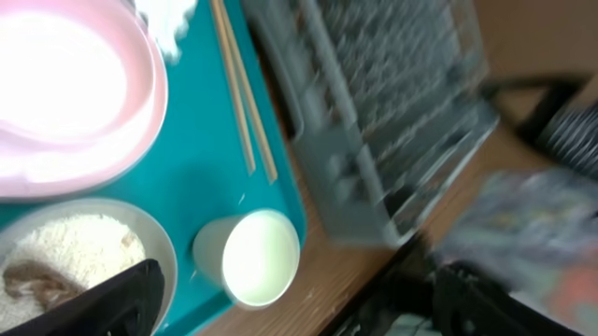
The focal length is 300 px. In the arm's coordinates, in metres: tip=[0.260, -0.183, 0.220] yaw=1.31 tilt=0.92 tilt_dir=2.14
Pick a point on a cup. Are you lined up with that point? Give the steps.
Cup: at (246, 245)
Spot straight below the gripper: (126, 240)
Offset right in the picture ~ 0.078 m
Offset up in the picture ~ -0.004 m
Picture right, in the arm's axes = (cos(yaw), sin(yaw)) = (cos(1.31), sin(1.31)) = (0.258, 0.966)
Picture up, in the arm's axes = (-sin(yaw), cos(yaw)) = (-0.966, 0.258)
Move = offset right * picture right + offset up * picture up = 0.078 * (0.258, 0.966) + (-0.004) * (-0.966, 0.258) = (0.024, 0.074) m
Target = tip + move = (0.260, -0.183) + (0.024, 0.074) = (0.284, -0.109) m
Distance to move = sqrt(0.024**2 + 0.074**2) = 0.078 m
Lined up (within 0.02 m)? 0.078 >= 0.02, so no
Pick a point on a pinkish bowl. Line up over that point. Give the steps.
Pinkish bowl: at (78, 75)
Spot straight below the gripper: (126, 240)
Offset right in the picture ~ -0.050 m
Offset up in the picture ~ 0.133 m
Picture right, in the arm's axes = (cos(yaw), sin(yaw)) = (cos(1.31), sin(1.31)) = (0.258, 0.966)
Picture up, in the arm's axes = (-sin(yaw), cos(yaw)) = (-0.966, 0.258)
Move = offset right * picture right + offset up * picture up = -0.050 * (0.258, 0.966) + 0.133 * (-0.966, 0.258) = (-0.141, -0.014) m
Target = tip + move = (0.260, -0.183) + (-0.141, -0.014) = (0.119, -0.197) m
Distance to move = sqrt((-0.141)**2 + (-0.014)**2) = 0.142 m
Already lined up (within 0.02 m)? 0.142 >= 0.02, so no
